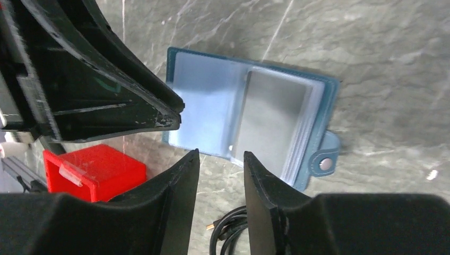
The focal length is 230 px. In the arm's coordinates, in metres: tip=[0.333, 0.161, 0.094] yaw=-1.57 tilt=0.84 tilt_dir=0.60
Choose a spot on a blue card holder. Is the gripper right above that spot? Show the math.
Blue card holder: at (228, 91)
Going straight down, the gripper lands at: (263, 134)
Offset right in the picture: about -0.035 m
Offset up in the picture: about 0.037 m
Picture right, in the arm's axes = (cos(yaw), sin(yaw)) = (cos(-1.57), sin(-1.57)) = (0.001, -1.000)
Picture up, in the arm's axes = (-sin(yaw), cos(yaw)) = (1.000, 0.001)
Move = offset right * picture right + offset up * picture up = -0.035 * (0.001, -1.000) + 0.037 * (1.000, 0.001) = (0.037, 0.035) m
Target = tip + move = (0.333, 0.161) + (0.037, 0.035) = (0.370, 0.196) m
Distance to move = sqrt(0.037^2 + 0.035^2) = 0.051 m
Lined up (within 0.02 m)? 0.051 >= 0.02, so no
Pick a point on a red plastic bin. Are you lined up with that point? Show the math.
Red plastic bin: at (94, 172)
Going straight down, the gripper lands at: (263, 134)
Offset right in the picture: about -0.197 m
Offset up in the picture: about -0.063 m
Picture right, in the arm's axes = (cos(yaw), sin(yaw)) = (cos(-1.57), sin(-1.57)) = (0.001, -1.000)
Picture up, in the arm's axes = (-sin(yaw), cos(yaw)) = (1.000, 0.001)
Move = offset right * picture right + offset up * picture up = -0.197 * (0.001, -1.000) + (-0.063) * (1.000, 0.001) = (-0.063, 0.197) m
Target = tip + move = (0.333, 0.161) + (-0.063, 0.197) = (0.270, 0.358) m
Distance to move = sqrt((-0.063)^2 + 0.197^2) = 0.207 m
Lined up (within 0.02 m)? 0.207 >= 0.02, so no
